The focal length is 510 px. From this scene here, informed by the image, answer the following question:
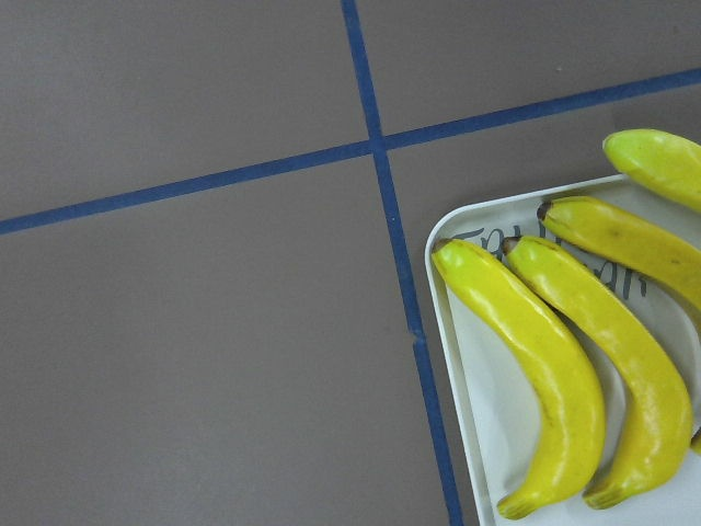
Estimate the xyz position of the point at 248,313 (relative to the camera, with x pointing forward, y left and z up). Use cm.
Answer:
(36.3, 7.3, -3.4)

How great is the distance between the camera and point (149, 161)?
36.2 centimetres

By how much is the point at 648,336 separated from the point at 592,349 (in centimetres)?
4.1

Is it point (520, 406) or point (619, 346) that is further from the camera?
point (520, 406)

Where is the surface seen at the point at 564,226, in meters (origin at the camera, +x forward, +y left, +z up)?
(0.321, -0.134, 0.025)

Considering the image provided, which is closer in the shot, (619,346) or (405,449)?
(619,346)

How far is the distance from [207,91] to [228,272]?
12.7 centimetres

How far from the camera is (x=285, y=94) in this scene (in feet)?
1.16

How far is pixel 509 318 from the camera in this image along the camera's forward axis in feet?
1.06

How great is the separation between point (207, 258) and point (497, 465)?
251 mm

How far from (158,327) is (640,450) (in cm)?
33.9

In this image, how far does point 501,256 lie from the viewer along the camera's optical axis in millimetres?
349

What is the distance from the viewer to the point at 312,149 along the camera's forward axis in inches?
13.91

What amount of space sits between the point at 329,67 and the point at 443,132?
3.53 inches

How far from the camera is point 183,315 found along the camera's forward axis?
36.7 cm

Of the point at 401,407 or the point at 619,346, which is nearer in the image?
the point at 619,346

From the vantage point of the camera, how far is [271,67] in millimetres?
352

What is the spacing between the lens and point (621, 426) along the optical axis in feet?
1.16

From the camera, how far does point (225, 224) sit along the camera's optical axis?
1.183 ft

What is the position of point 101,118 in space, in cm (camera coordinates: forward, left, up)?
(36.3, 17.8, 10.5)

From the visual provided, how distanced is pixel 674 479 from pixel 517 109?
0.919ft
